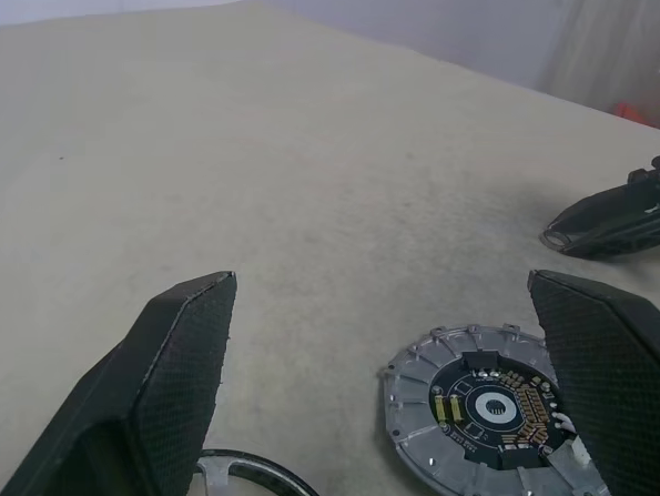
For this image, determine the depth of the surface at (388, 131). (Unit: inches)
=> Roughly 16.1 in
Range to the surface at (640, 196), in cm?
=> Roughly 26.0 cm
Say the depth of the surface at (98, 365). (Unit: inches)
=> Roughly 2.5 in
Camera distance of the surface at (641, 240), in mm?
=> Roughly 262 mm
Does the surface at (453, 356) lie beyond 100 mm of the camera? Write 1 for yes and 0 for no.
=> 1
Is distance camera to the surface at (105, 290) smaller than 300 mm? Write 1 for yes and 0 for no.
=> 1
